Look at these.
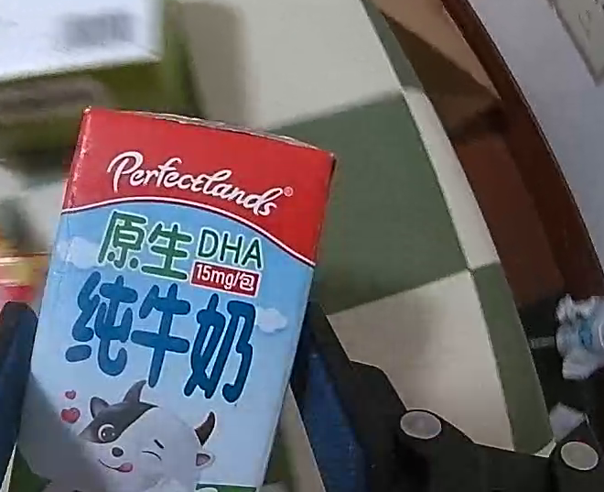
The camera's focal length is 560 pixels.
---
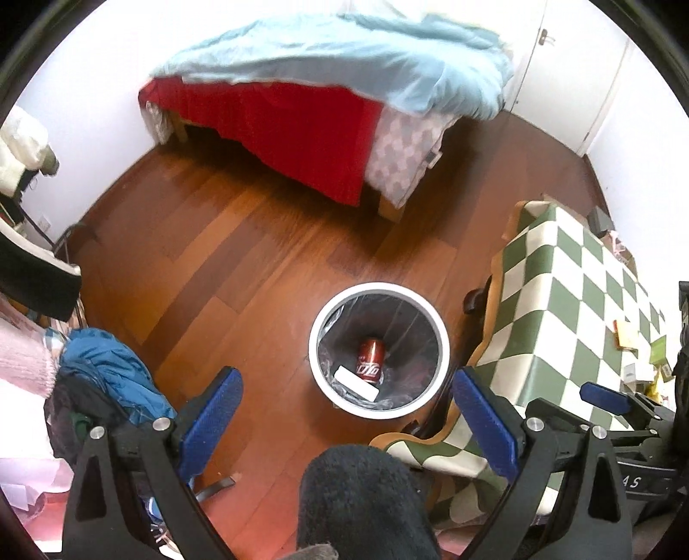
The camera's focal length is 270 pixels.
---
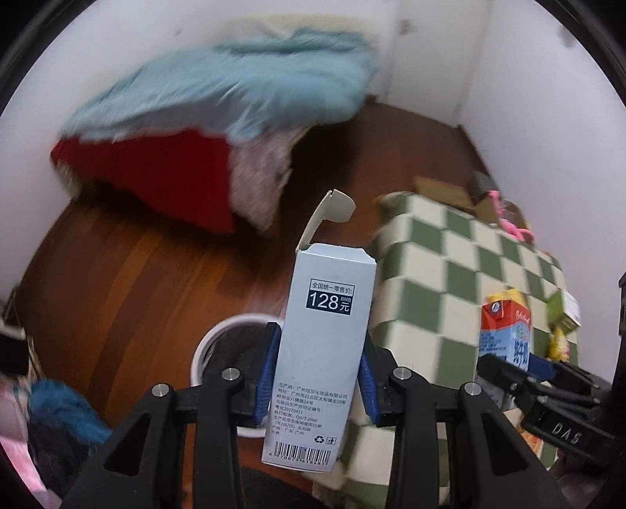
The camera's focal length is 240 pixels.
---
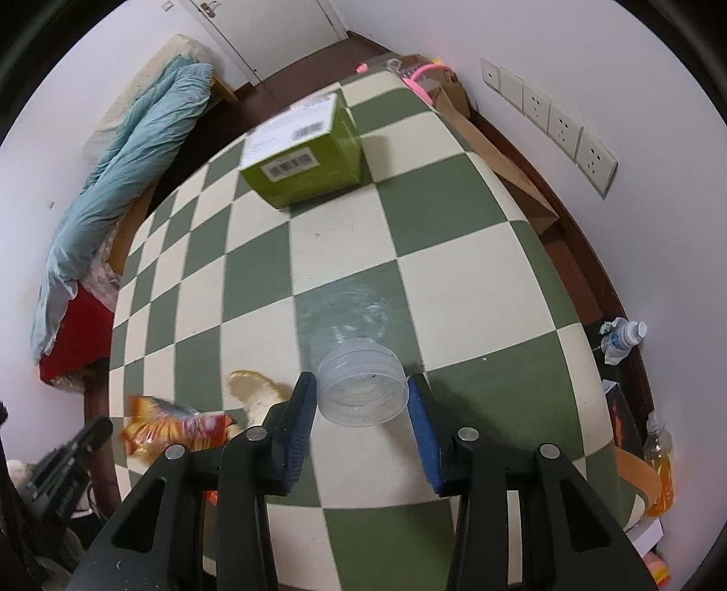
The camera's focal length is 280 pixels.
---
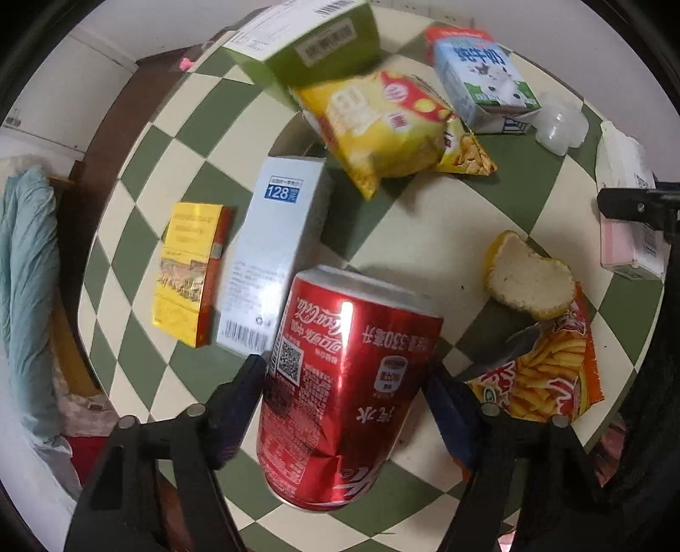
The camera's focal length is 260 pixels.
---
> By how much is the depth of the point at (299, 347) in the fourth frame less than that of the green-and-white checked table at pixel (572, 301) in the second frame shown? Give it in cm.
12.7
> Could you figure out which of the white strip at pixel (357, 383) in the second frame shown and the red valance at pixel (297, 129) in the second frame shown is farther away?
red valance
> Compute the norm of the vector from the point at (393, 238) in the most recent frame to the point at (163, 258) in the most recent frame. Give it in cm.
16.6
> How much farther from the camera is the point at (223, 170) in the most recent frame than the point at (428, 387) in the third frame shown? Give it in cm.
9.8
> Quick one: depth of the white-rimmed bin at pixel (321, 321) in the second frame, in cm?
46.7
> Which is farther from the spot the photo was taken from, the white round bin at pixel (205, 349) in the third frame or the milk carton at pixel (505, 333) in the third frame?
white round bin
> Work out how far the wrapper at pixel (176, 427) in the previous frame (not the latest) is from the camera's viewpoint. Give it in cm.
16.5
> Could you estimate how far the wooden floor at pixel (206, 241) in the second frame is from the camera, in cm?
87.3
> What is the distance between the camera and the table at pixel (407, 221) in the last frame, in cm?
13.4
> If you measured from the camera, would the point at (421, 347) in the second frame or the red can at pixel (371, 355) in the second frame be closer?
point at (421, 347) in the second frame
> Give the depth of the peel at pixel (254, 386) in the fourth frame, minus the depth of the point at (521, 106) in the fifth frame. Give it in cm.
7.8
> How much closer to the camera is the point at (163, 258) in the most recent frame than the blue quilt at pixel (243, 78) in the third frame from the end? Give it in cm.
25.4
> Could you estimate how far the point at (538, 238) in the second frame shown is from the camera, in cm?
40.9
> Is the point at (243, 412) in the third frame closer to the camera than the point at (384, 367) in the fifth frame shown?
yes
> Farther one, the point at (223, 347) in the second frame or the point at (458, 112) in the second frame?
point at (223, 347) in the second frame
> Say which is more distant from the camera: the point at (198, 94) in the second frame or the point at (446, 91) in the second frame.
point at (198, 94) in the second frame
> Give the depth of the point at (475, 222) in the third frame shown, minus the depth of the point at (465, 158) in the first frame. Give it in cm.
-23.6
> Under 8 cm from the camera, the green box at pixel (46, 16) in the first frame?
no
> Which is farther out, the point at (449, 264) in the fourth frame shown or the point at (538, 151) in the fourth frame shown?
point at (538, 151) in the fourth frame shown
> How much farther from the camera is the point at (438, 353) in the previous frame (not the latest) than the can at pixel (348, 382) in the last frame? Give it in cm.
7.5
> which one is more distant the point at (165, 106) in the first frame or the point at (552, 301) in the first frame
point at (552, 301) in the first frame
